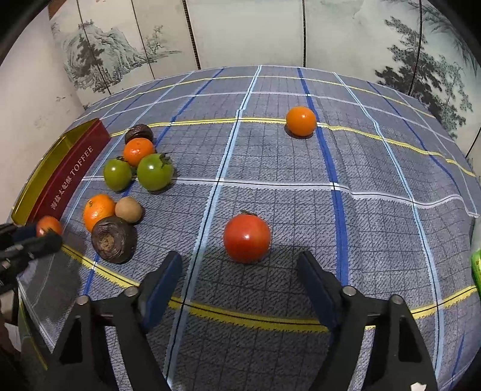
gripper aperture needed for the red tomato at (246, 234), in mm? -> Something like 30 millimeters.
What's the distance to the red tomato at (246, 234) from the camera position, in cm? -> It's roughly 10.8 centimeters from the lens.
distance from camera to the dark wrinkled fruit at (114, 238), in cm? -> Roughly 12.2 centimeters.
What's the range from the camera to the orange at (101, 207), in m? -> Somewhere near 0.135 meters.
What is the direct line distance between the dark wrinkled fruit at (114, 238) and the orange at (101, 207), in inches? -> I'd say 1.5 inches.
